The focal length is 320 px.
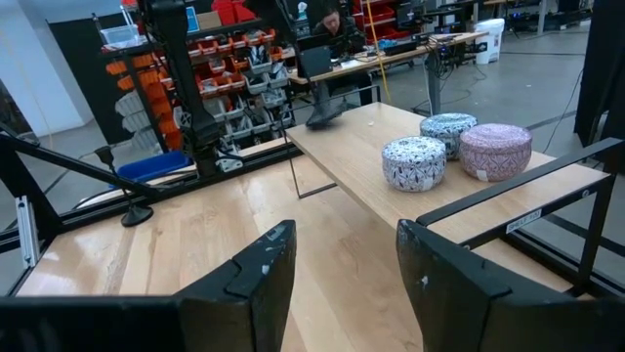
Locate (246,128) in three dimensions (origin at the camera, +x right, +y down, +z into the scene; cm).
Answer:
(-50.7, -37.6, 239.7)

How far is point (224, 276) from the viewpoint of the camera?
0.066 metres

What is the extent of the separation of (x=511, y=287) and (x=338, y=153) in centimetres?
38.2

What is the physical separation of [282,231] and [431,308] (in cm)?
4.5

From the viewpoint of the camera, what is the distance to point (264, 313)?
6.7cm

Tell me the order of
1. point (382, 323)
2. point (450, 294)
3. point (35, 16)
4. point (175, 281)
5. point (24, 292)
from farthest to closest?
point (35, 16) > point (24, 292) > point (175, 281) > point (382, 323) > point (450, 294)

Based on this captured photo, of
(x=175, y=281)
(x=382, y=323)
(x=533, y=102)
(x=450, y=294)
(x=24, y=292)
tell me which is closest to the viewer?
(x=450, y=294)

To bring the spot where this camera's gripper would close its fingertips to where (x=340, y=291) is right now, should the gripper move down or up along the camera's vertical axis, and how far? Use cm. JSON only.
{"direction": "down", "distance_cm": 12.9}

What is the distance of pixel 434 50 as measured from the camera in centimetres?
261.7

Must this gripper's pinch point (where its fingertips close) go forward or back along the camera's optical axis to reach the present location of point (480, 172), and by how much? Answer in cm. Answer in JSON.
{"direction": "forward", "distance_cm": 19.1}

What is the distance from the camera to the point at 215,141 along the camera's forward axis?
75.8 centimetres

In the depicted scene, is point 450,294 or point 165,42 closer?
point 450,294

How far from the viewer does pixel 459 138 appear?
33.4 cm

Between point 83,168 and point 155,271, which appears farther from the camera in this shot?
point 83,168

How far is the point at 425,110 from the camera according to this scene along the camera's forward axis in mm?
3397

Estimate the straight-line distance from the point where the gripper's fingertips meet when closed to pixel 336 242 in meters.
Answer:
0.398

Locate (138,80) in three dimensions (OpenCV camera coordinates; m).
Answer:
(-1.356, -0.753, 2.423)

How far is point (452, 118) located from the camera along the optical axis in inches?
14.04

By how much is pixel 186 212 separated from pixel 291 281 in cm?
64.8

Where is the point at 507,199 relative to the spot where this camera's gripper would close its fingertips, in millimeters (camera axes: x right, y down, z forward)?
(160, 1, 165)

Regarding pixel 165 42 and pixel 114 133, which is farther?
pixel 114 133

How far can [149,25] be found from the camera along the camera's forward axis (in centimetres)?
60.4

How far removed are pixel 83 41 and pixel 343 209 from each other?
4.213 m

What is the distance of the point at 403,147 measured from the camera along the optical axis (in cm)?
31.6

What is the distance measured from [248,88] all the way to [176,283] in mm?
1977

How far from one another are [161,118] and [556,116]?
3.279 metres

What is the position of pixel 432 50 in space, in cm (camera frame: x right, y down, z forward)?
(98.3, -105.6, 259.5)
